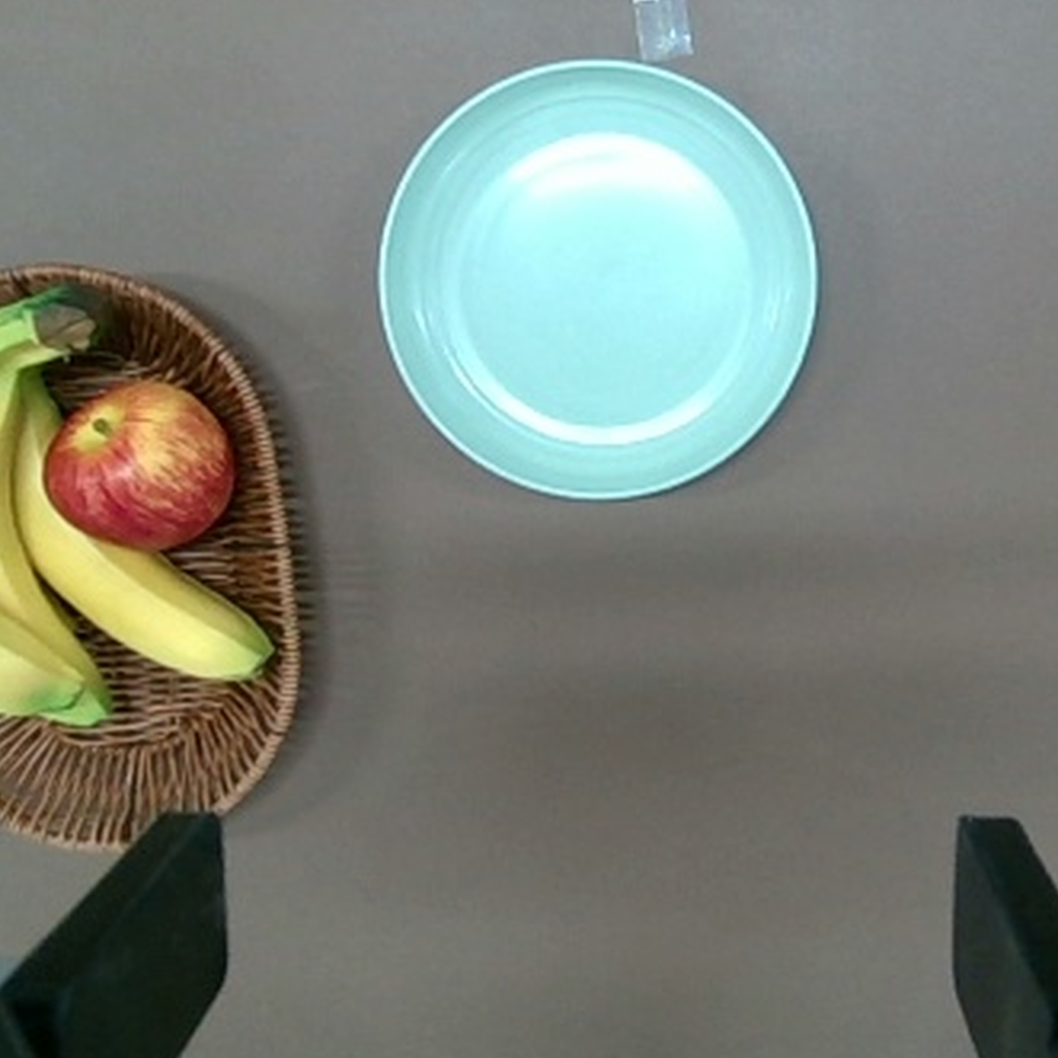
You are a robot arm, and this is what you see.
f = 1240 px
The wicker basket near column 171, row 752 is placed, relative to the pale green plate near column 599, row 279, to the left in this shot.
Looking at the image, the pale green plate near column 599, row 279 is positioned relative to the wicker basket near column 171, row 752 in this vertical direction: up.
